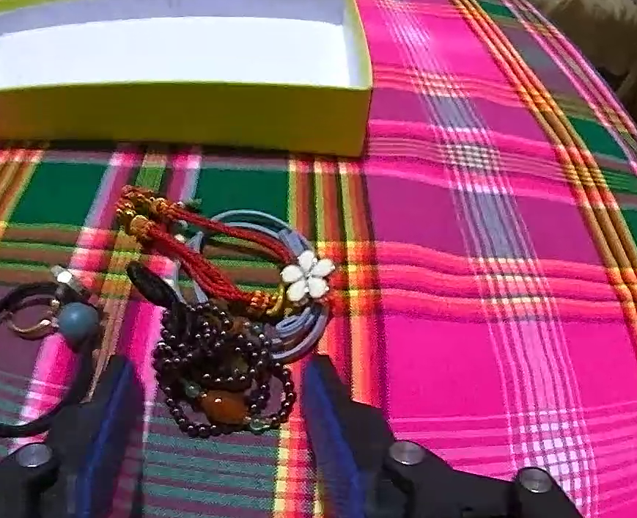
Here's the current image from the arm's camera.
**Question:** Out of the surface at [254, 133] and the surface at [290, 19], which one is the farther away?
a) the surface at [290, 19]
b) the surface at [254, 133]
**Answer:** a

**Question:** Estimate depth: the surface at [549, 210].
a) 0.11 m
b) 0.07 m
c) 0.31 m
d) 0.19 m
**Answer:** d

**Question:** Is it more than 0.053 m from the camera to the surface at [410, 412]?
a) Yes
b) No
**Answer:** a

**Question:** Between the surface at [391, 119] and the surface at [254, 133], how far is it?
a) 0.11 m
b) 0.07 m
**Answer:** b

**Question:** What's the depth of the surface at [73, 365] in this frame?
a) 0.25 m
b) 1.08 m
c) 0.12 m
d) 0.52 m
**Answer:** c

